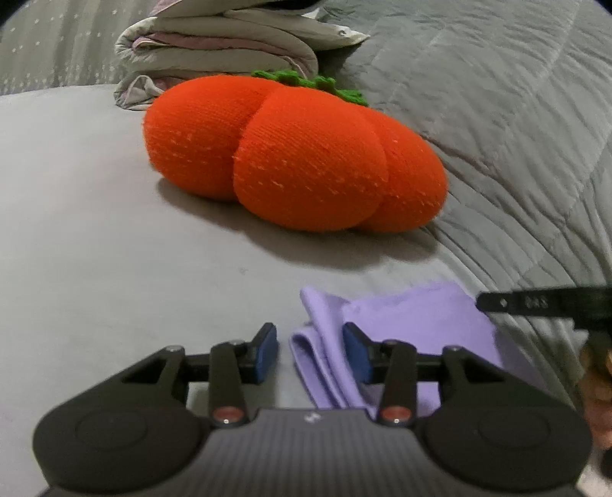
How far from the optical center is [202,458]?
4.4 cm

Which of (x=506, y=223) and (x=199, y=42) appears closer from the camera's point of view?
(x=506, y=223)

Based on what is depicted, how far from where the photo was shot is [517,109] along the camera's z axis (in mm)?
295

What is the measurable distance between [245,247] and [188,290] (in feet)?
0.22

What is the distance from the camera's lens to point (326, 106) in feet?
0.69

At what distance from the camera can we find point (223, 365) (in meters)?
0.08

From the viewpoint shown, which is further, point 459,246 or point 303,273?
point 459,246

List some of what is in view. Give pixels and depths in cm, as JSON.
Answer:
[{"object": "big orange knitted pumpkin cushion", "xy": [306, 160], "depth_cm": 18.9}, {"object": "folded lilac cloth", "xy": [416, 325], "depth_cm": 18.8}, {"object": "grey bedsheet", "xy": [96, 248], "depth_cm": 16.9}]

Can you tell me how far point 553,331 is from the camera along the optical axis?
215mm

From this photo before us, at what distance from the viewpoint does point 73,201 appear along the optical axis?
19.7cm

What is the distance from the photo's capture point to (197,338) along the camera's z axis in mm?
150

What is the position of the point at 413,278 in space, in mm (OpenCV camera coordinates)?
(96, 15, 259)

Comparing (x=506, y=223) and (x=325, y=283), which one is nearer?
(x=325, y=283)

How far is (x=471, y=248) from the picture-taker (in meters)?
0.31

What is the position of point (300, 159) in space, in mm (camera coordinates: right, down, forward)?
(-9, -72, 189)

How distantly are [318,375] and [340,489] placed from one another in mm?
104

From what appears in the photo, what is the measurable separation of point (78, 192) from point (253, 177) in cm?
19.5

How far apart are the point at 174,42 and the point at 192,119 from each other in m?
0.51
